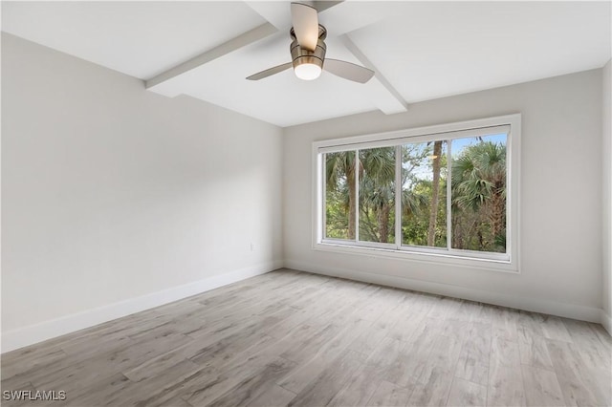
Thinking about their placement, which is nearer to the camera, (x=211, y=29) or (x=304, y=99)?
(x=211, y=29)

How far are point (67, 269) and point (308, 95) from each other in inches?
122

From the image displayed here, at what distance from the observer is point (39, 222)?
2340mm

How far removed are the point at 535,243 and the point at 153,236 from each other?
424cm

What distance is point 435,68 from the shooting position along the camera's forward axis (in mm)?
2752

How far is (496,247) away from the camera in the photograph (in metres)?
3.36

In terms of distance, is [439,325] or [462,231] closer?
[439,325]

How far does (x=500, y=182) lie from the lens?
3.33 meters

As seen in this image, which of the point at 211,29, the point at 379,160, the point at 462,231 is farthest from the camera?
the point at 379,160

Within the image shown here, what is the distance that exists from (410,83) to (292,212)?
2750 mm

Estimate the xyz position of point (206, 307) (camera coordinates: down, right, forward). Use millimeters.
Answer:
(1178, -1134, 3109)

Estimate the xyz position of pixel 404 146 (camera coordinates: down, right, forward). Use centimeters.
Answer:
(-83, 144, 400)

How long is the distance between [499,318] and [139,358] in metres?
3.34

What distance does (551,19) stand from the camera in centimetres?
200

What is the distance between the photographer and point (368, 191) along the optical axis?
4332 mm

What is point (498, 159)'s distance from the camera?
335 centimetres

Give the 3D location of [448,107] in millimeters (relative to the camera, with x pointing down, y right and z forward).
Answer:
(-1221, 1816, 3480)

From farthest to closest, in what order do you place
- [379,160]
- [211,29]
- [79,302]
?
[379,160], [79,302], [211,29]

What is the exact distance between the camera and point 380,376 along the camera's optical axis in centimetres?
188

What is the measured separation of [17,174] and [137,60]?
4.60 feet

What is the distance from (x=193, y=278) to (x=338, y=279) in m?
2.08

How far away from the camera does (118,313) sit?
9.20 ft

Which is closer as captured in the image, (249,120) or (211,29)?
(211,29)
